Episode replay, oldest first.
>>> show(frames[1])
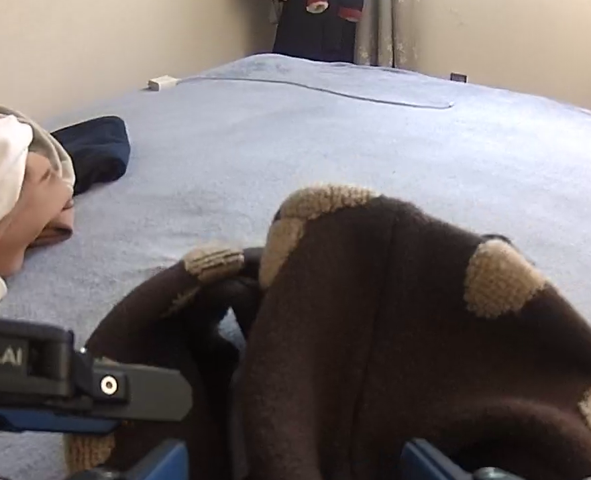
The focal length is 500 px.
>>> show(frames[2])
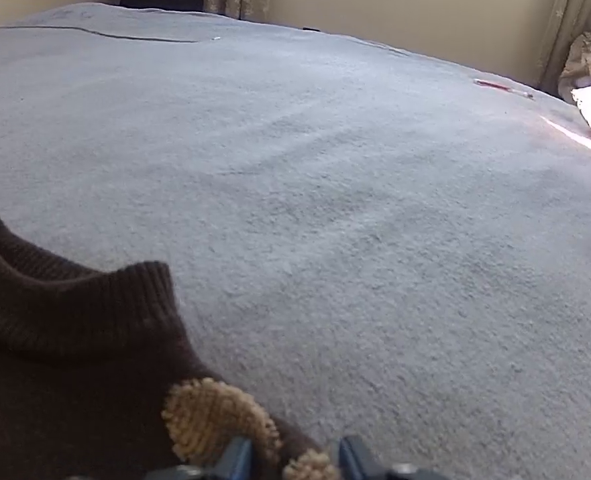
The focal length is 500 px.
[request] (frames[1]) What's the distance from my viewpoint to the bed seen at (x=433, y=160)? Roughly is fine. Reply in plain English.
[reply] Roughly 70 cm from the viewpoint.
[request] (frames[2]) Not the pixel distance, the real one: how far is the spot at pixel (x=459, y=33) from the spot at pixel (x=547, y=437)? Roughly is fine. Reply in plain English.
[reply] Looks like 218 cm.
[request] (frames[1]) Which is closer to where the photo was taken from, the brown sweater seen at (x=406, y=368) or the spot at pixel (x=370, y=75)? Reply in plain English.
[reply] the brown sweater seen at (x=406, y=368)
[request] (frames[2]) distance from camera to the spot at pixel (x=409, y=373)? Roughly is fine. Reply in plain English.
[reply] It's roughly 19 cm from the lens.
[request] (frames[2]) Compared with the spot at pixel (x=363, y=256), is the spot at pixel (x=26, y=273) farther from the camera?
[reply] Nope.
